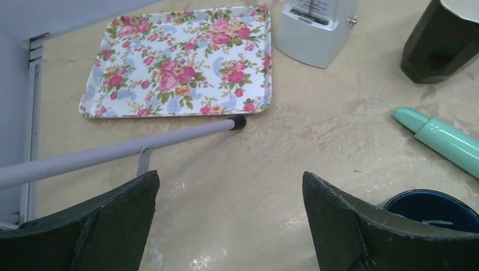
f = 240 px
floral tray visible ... yes
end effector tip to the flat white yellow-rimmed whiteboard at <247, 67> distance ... not in frame
